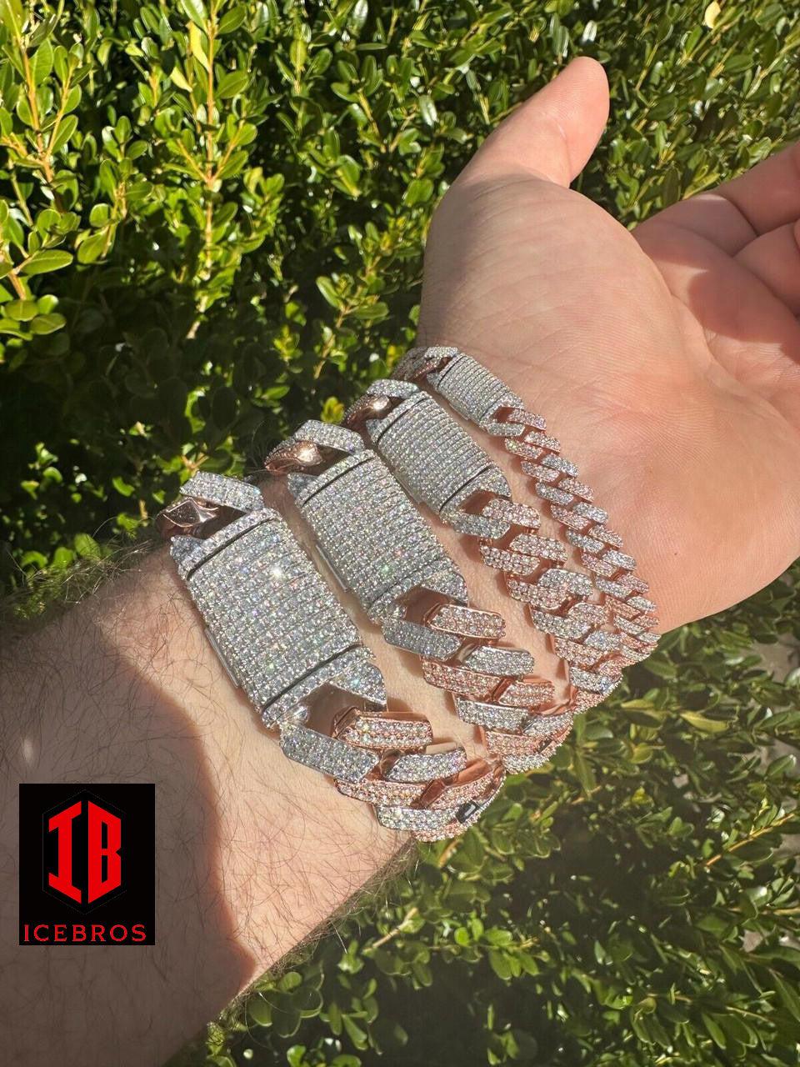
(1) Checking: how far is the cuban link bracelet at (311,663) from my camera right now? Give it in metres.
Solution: About 0.173m.
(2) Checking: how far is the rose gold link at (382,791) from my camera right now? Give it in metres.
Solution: About 0.173m.
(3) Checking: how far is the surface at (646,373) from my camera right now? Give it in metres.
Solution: About 0.237m.
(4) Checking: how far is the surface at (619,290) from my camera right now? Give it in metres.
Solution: About 0.244m.
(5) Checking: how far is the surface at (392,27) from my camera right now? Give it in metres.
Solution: About 0.248m.
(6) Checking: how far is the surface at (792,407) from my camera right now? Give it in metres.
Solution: About 0.253m.
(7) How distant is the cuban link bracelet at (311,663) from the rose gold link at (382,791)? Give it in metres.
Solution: About 0.023m.
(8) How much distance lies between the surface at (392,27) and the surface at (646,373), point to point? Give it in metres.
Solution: About 0.096m.
